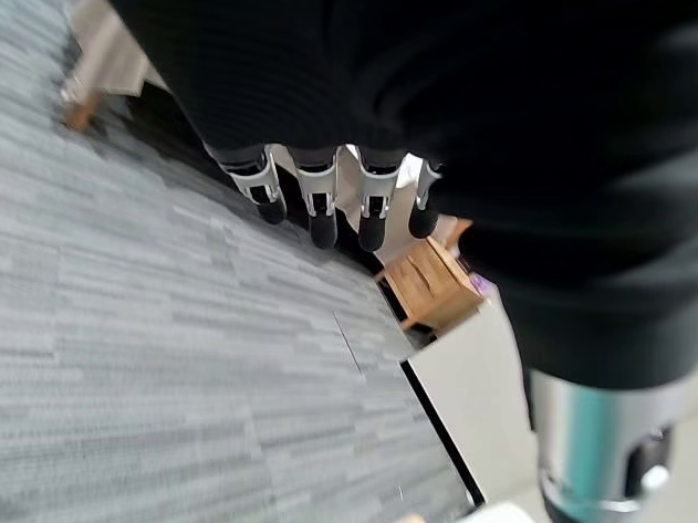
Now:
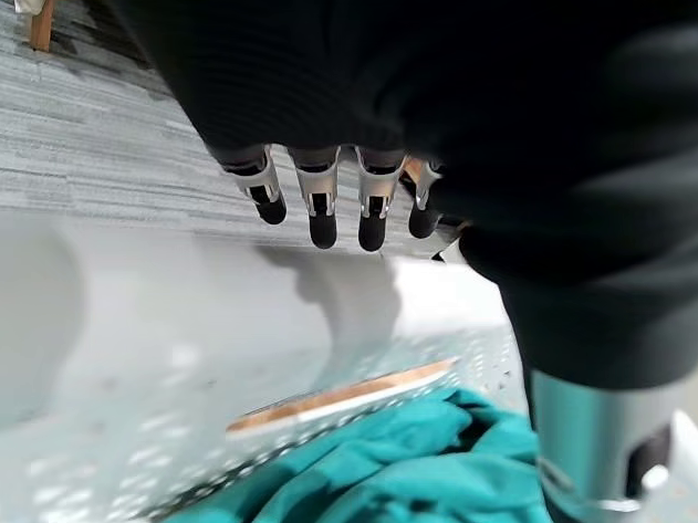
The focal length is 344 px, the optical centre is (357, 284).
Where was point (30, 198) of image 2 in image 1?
[15, 264]
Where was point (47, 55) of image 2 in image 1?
[79, 135]
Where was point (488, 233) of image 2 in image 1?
on the gripper
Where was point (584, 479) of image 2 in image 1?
on the gripper
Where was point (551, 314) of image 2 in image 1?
on the gripper
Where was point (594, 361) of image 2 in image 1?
on the gripper
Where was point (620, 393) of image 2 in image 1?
on the gripper
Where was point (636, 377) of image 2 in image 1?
on the gripper
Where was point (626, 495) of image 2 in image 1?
on the gripper
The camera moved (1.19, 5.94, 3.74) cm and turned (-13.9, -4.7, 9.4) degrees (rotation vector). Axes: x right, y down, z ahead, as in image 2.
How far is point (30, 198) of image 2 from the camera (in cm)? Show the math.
In image 1: (15, 264)
Lens distortion: small
Corrected for the turn = (15, 264) rotated by (13.9, 4.7, -9.4) degrees = (55, 235)
Parallax in y = 235 - 198 = 37 px
Pixels from centre = 235 - 284 = -49 px
Depth = (focal length × move down - pixels from centre × move ahead) / parallax = (344 × 5.94 - (-49) × 3.74) / 37 = (2043.36 - (-183.26)) / 37 = 2226.62 / 37 = 60.2 cm
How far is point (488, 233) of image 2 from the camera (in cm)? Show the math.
In image 1: it moves with the camera, so can't triangulate
Estimated depth ≈ 6.0 cm
